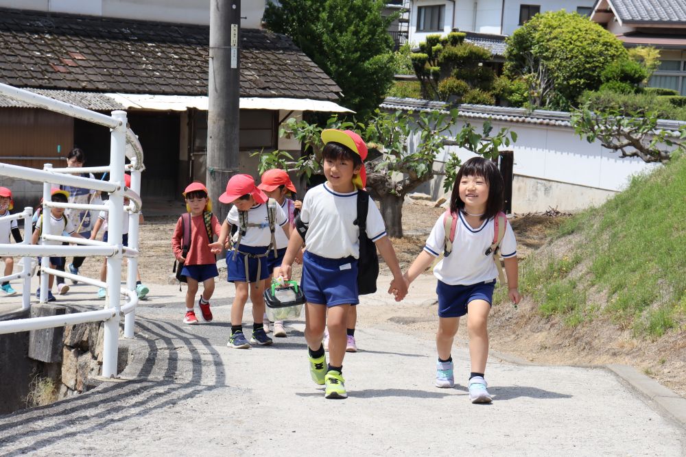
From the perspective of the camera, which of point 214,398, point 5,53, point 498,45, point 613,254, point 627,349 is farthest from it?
point 498,45

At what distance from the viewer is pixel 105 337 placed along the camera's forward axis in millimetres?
9007

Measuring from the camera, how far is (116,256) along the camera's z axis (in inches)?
349

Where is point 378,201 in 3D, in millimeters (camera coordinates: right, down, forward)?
(605, -458, 27214)

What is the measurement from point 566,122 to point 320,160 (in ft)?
36.5

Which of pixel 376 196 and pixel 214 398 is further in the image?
pixel 376 196

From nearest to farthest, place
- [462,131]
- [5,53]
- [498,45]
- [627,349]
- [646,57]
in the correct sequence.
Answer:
[627,349] < [462,131] < [5,53] < [646,57] < [498,45]

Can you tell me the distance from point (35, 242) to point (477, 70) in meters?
37.1

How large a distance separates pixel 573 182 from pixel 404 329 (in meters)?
18.3

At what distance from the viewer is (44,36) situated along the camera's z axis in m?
30.9

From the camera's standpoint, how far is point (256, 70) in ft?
113

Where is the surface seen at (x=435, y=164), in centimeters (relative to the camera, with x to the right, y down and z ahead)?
(244, -169, 4209)

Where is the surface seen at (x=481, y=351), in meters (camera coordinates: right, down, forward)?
(0.79, 0.70, 9.01)

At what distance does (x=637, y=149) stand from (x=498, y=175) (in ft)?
46.3

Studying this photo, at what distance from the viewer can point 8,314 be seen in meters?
13.4

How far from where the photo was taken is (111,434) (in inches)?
271

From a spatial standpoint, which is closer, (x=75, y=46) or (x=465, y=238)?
(x=465, y=238)

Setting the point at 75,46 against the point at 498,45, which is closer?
the point at 75,46

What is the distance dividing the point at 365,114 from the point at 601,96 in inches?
246

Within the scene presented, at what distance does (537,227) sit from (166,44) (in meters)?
9.67

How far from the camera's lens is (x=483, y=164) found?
9.24 meters

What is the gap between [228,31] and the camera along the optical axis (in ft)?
66.1

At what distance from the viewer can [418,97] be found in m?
54.7
